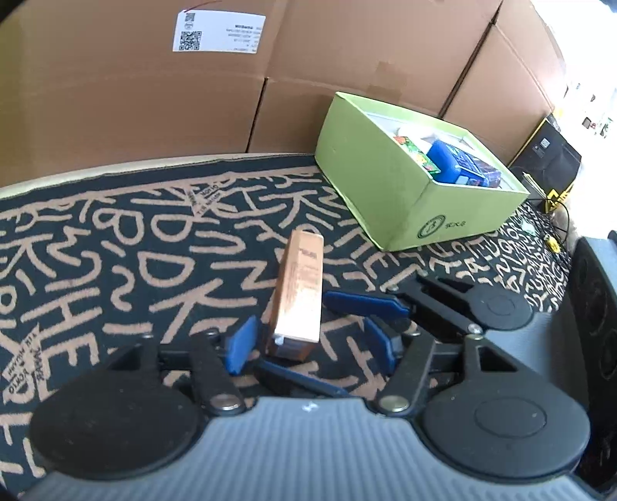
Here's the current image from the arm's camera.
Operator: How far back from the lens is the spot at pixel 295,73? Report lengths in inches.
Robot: I'd say 10.3 inches.
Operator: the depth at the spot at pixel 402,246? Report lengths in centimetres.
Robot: Depth: 26.3 centimetres.
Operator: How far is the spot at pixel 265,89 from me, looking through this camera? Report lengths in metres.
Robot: About 0.262 metres.
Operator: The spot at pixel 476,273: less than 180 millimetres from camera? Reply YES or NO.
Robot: NO
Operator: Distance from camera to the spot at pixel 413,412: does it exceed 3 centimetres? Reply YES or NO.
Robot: YES
